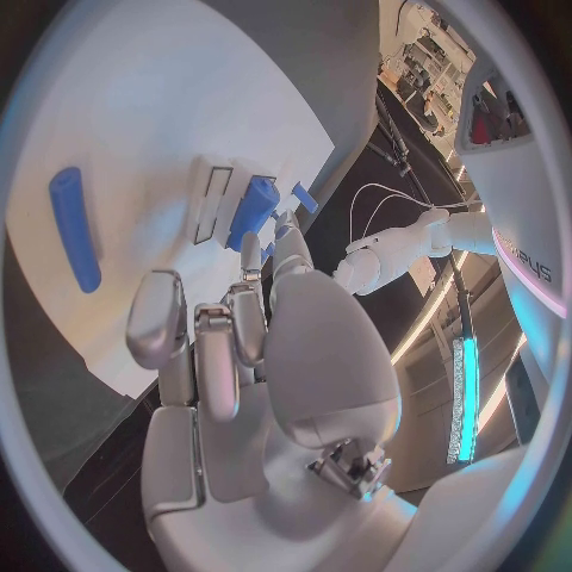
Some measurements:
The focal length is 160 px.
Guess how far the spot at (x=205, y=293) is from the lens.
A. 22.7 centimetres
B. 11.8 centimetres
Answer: A
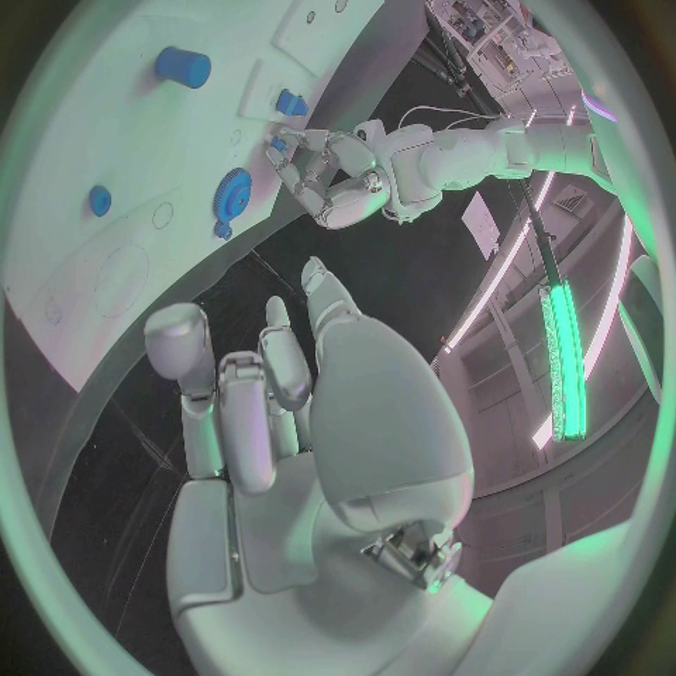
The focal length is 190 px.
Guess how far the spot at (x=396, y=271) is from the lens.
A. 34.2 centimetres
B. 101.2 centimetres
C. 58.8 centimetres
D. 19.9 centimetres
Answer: B
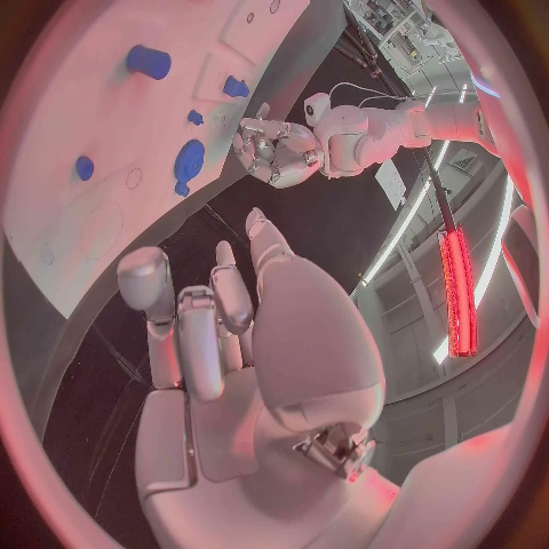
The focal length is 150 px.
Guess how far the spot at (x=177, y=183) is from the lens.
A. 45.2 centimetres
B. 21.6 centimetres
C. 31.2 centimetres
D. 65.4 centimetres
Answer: B
